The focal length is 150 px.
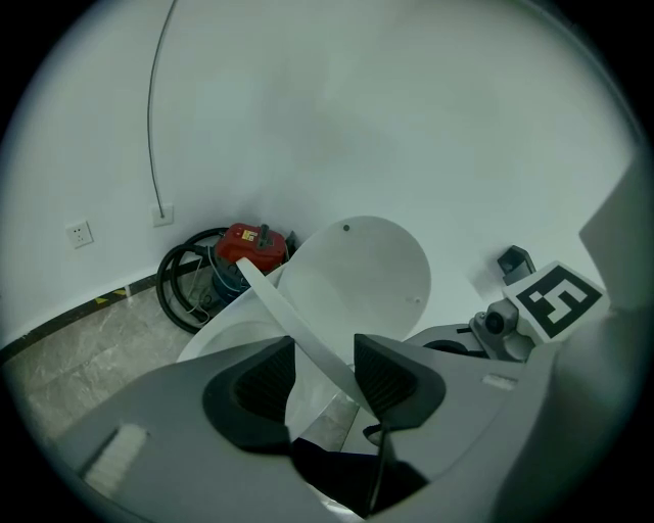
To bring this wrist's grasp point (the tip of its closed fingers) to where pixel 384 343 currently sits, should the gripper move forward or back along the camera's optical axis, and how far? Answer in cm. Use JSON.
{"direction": "back", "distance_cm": 3.0}

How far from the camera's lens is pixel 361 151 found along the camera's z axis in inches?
23.06

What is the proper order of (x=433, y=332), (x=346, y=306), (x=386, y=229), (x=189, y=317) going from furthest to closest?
(x=189, y=317), (x=346, y=306), (x=386, y=229), (x=433, y=332)

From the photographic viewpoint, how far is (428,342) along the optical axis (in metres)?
0.118

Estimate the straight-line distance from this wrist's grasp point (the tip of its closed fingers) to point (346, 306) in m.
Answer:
0.316

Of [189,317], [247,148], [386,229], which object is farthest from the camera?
[189,317]

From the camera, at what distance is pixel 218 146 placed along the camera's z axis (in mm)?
417

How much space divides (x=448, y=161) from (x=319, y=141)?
1.916ft

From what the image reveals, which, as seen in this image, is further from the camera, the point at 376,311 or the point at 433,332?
the point at 376,311

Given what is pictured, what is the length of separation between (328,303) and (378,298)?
5.50 inches

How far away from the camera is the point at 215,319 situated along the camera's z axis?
1.109ft

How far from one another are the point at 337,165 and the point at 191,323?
102.5 centimetres

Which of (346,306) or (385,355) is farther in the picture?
(346,306)

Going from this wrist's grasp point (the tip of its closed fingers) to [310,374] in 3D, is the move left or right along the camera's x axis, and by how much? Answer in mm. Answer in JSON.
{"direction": "left", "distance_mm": 56}

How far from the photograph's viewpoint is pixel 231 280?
1.863 ft

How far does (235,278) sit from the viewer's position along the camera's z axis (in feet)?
1.831

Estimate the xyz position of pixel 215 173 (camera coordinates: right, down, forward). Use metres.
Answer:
(-0.449, -0.354, 0.490)

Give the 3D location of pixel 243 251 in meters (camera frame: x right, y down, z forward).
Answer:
(-0.326, -0.036, 0.560)

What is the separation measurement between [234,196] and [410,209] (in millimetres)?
807

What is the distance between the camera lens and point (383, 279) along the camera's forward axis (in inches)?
14.59

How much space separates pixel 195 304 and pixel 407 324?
0.904 m

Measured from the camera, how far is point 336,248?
15.74 inches

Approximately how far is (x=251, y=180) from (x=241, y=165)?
106 mm

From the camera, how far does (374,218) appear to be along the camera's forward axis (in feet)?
1.171

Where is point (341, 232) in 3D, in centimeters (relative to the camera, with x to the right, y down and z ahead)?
(3.7, -7.3, 38.8)

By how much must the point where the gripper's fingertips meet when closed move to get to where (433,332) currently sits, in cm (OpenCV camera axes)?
(9.7, 1.7, 1.6)

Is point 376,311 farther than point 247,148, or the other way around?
point 247,148
